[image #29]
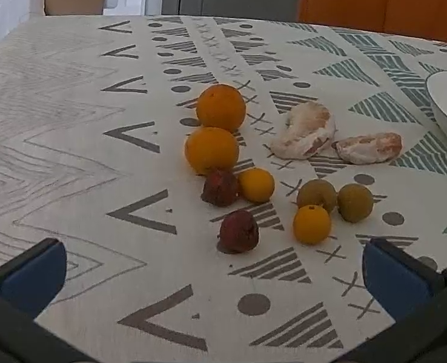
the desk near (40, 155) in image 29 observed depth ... 32.4 centimetres
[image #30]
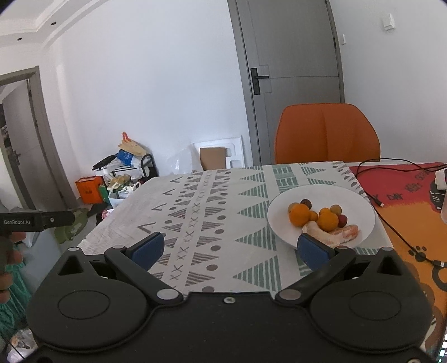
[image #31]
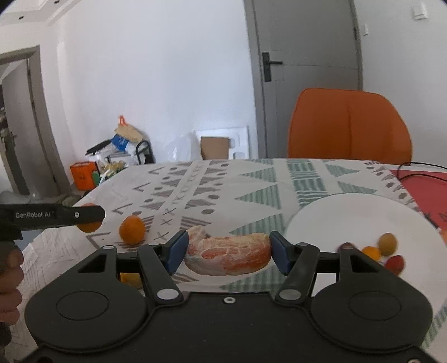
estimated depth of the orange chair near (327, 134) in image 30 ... 83.9 centimetres
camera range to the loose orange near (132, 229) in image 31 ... 26.1 centimetres
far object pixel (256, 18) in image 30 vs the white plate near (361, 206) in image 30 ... Pixel (256, 18) in image 30
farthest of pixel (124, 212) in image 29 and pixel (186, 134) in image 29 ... Pixel (186, 134) in image 29
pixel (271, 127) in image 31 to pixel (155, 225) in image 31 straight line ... 148.5 centimetres
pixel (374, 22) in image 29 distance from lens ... 90.4 centimetres
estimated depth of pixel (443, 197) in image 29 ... 34.9 centimetres
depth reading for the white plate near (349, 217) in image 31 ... 24.1 centimetres
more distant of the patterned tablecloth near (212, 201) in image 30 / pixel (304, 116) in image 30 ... Pixel (304, 116) in image 30
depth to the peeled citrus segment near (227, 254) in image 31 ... 11.4 centimetres
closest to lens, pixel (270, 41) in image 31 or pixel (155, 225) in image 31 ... Pixel (155, 225) in image 31
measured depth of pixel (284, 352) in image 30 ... 3.4 centimetres
